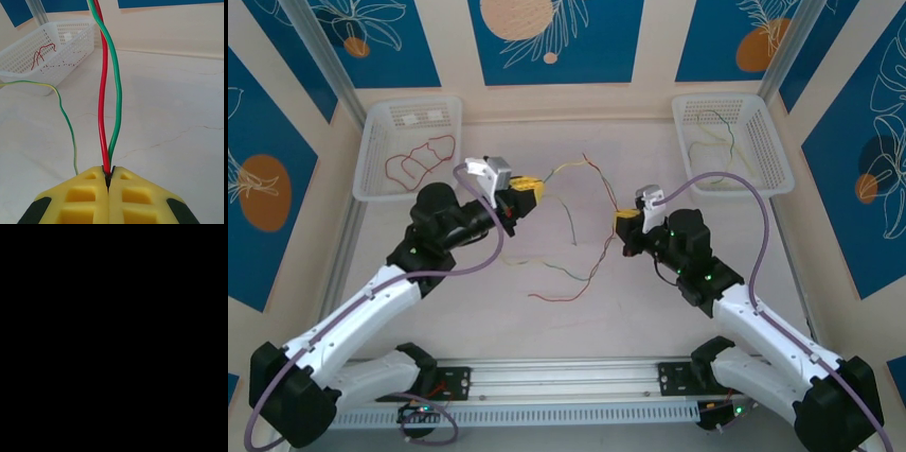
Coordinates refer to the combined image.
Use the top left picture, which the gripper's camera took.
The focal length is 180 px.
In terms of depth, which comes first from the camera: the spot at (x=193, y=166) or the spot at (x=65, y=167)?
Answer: the spot at (x=193, y=166)
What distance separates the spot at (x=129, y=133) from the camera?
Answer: approximately 14.8 inches
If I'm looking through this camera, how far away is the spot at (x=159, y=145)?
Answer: approximately 13.5 inches
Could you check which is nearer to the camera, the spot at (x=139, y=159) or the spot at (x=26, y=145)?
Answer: the spot at (x=139, y=159)
